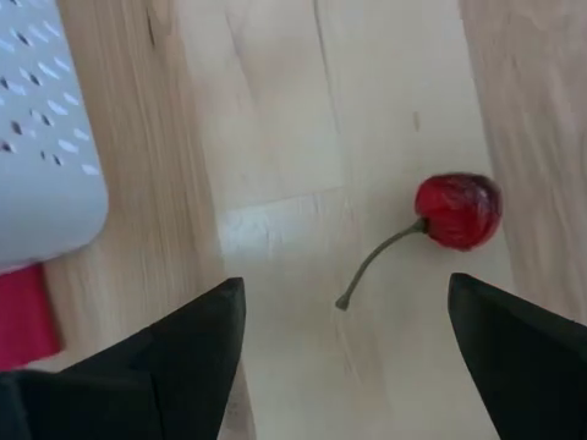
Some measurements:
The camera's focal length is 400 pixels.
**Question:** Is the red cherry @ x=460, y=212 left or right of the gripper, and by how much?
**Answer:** About 33 mm to the right, I think.

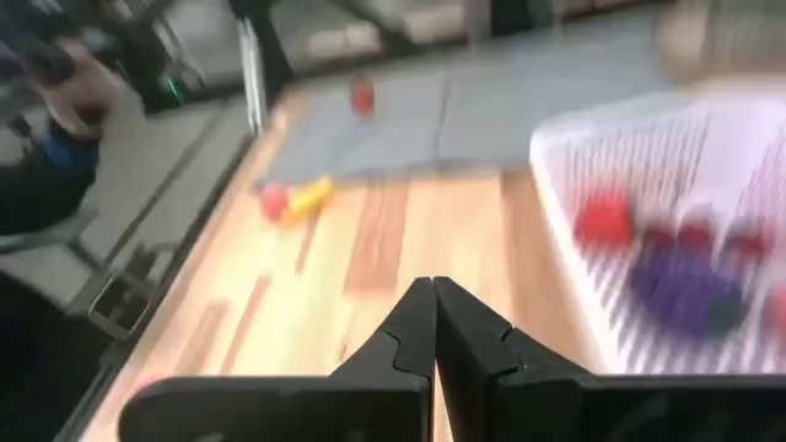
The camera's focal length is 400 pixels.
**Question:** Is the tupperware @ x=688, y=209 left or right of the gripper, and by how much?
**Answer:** About 207 mm to the right, I think.

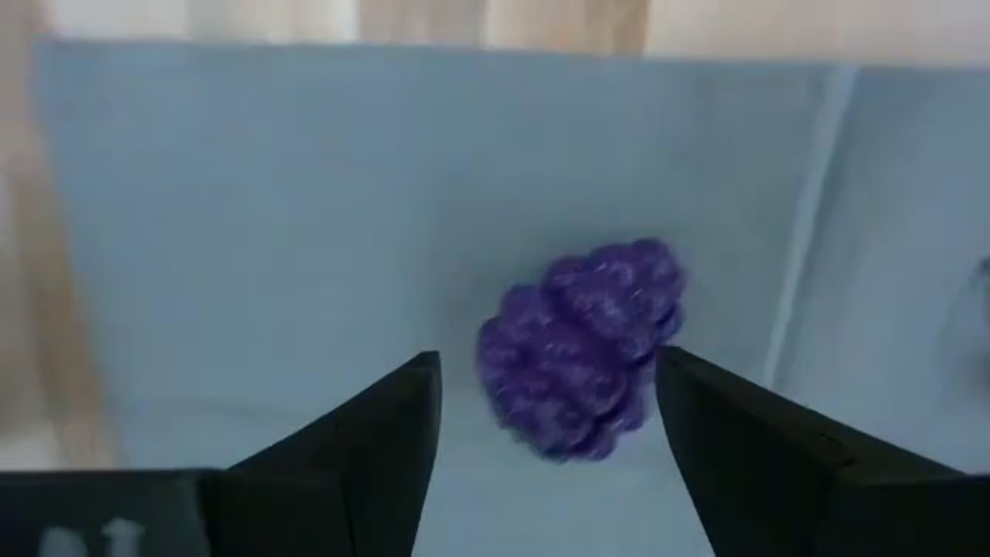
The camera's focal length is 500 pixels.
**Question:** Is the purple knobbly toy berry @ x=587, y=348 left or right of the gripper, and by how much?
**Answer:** About 13 mm to the right, I think.

